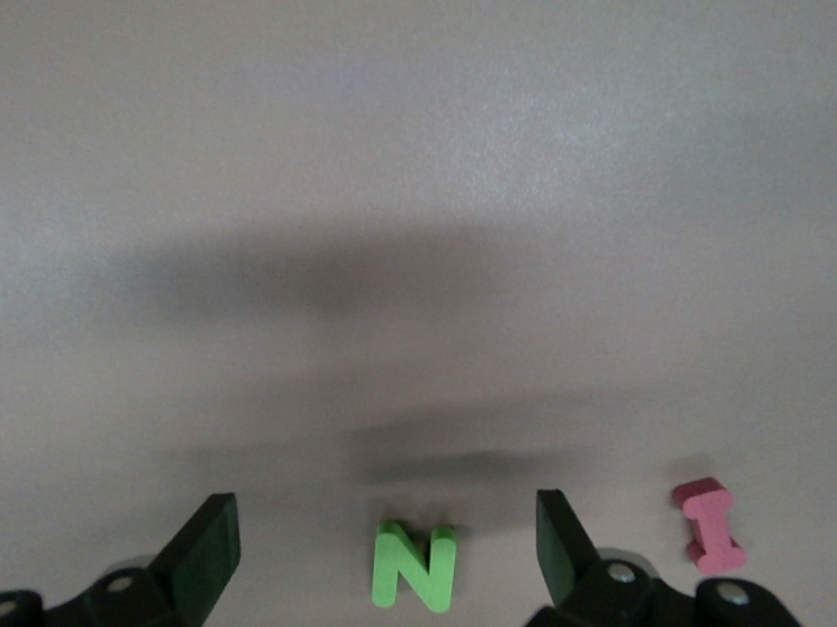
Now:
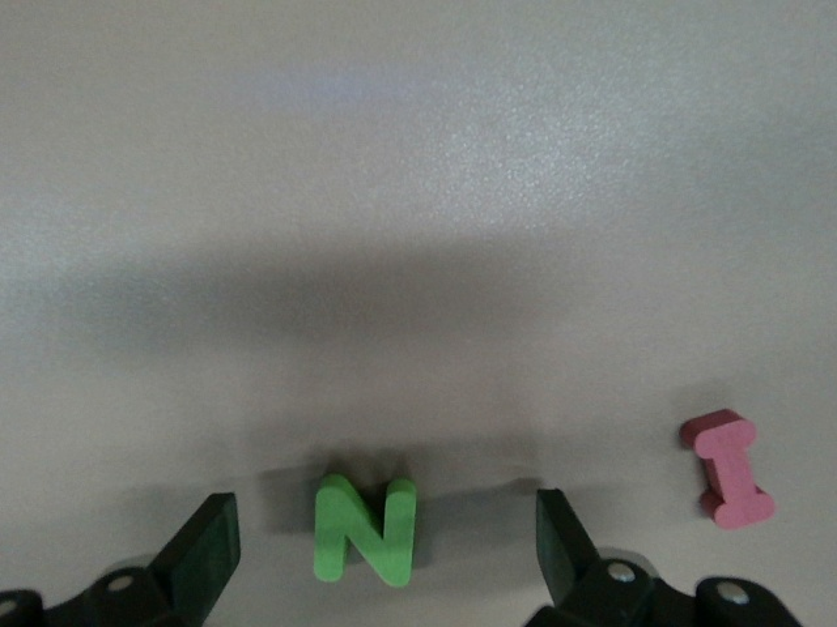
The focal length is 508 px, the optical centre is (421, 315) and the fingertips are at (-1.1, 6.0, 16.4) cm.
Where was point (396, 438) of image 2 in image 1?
[439, 491]
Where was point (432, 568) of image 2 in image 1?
[467, 598]
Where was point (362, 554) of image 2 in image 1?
[410, 584]
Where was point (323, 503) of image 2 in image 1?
[381, 546]
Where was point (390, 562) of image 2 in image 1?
[434, 592]
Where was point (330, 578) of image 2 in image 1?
[384, 604]
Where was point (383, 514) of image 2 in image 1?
[429, 553]
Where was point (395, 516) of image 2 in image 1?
[439, 555]
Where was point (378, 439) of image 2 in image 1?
[425, 494]
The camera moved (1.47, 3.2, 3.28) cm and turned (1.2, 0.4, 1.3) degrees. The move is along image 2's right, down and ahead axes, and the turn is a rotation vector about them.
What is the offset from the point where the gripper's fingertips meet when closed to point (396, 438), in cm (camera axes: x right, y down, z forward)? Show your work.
Same point in image 1: (439, 491)
Lens distortion: small
With the camera's turn undone = (439, 491) rotated by (-1.2, -0.4, -1.3) degrees = (440, 503)
Parallax in y = 503 - 438 = 65 px
Pixels from centre = 503 - 315 = 188 px
Depth = (focal length · move down - pixels from centre · move ahead) / parallax = (508 · 3.2 - 188 · 3.28) / 65 = (1625.6 - 616.64) / 65 = 1008.96 / 65 = 15.5 cm
Right of the camera = (x - centre x) · depth / focal length = (396 - 421) · 15.5 / 508 = -0.8 cm
Down from the camera = (y - centre y) · depth / focal length = (438 - 315) · 15.5 / 508 = 3.8 cm
From the fingertips = (right, down, depth) - fingertips = (-0.8, 3.8, 15.5) - (-1.1, 6.0, 16.4) = (0.3, -2.2, -0.9) cm
If I closed now, would that point be between the fingertips? no
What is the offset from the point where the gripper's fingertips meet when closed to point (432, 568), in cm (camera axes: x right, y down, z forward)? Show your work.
Same point in image 1: (467, 598)
Lens distortion: small
With the camera's turn undone = (467, 598) rotated by (-1.2, -0.4, -1.3) degrees = (471, 611)
Parallax in y = 611 - 568 = 43 px
Pixels from centre = 611 - 315 = 296 px
Depth = (focal length · move down - pixels from centre · move ahead) / parallax = (508 · 3.2 - 296 · 3.28) / 43 = (1625.6 - 970.88) / 43 = 654.72 / 43 = 15.2 cm
Right of the camera = (x - centre x) · depth / focal length = (432 - 421) · 15.2 / 508 = 0.3 cm
Down from the camera = (y - centre y) · depth / focal length = (568 - 315) · 15.2 / 508 = 7.6 cm
From the fingertips = (right, down, depth) - fingertips = (0.3, 7.6, 15.2) - (-1.1, 6.0, 16.4) = (1.4, 1.6, -1.2) cm
If I closed now, would that point be between the fingertips? maybe
